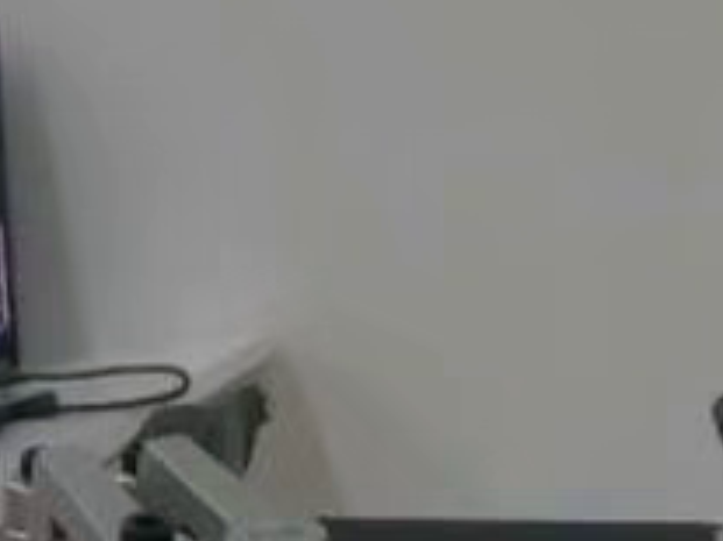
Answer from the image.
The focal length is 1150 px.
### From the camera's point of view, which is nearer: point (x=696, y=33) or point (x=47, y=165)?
point (x=696, y=33)

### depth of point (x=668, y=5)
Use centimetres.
approx. 70.3 centimeters

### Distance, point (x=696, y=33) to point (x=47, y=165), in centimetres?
approx. 49.2 centimeters

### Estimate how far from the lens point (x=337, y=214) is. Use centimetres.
approx. 80.7 centimeters

